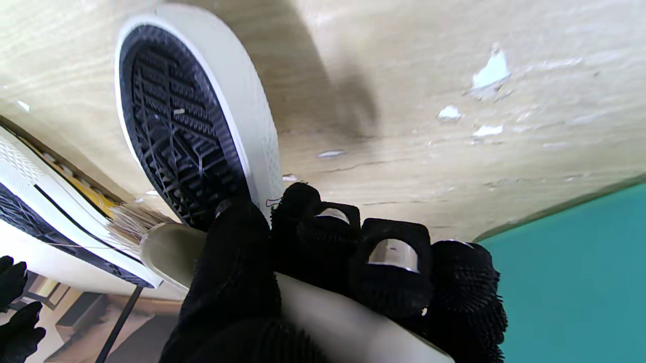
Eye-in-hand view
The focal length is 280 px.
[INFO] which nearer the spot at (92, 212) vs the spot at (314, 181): spot at (314, 181)
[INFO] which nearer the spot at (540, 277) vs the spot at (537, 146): spot at (537, 146)
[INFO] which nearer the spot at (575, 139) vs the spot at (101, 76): spot at (575, 139)
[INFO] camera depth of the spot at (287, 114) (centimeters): 16.0
